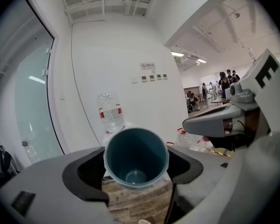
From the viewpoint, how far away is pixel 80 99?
808mm

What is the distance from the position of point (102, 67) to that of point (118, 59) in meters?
0.28

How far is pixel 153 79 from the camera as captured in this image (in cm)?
114.2

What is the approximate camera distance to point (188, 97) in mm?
4607

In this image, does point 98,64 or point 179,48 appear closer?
point 98,64

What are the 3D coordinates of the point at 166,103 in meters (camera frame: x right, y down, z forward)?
(0.479, -0.138, 1.237)

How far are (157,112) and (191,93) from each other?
4958 millimetres

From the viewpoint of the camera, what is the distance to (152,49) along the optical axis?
112.5 centimetres

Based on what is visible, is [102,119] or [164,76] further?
[164,76]

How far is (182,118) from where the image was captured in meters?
1.37

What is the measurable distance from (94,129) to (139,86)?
901 mm

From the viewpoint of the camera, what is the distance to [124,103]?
1014 millimetres

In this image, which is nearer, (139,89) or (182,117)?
(139,89)

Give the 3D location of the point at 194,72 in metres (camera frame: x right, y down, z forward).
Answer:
(4.352, -3.088, 4.578)

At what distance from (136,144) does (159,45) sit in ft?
6.13

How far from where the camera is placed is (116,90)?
3.177ft

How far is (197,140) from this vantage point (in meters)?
1.14
